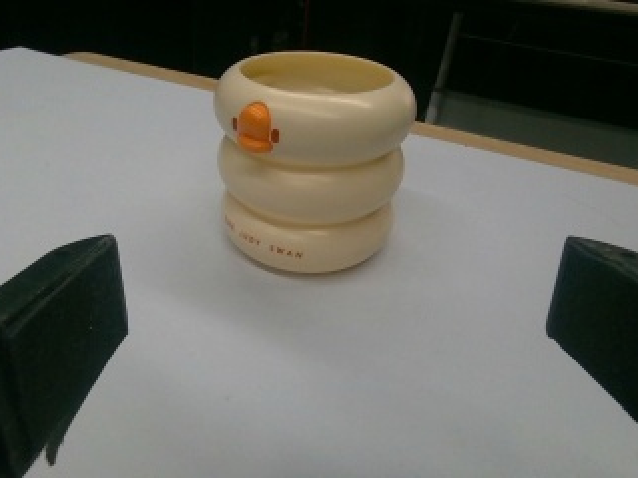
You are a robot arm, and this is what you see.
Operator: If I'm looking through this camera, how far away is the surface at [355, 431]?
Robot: 0.169 m
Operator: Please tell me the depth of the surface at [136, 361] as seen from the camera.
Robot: 0.186 m
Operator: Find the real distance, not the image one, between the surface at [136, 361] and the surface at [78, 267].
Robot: 0.133 m
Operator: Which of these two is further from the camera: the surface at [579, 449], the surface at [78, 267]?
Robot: The surface at [579, 449]
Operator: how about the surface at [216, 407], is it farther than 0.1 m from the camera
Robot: Yes
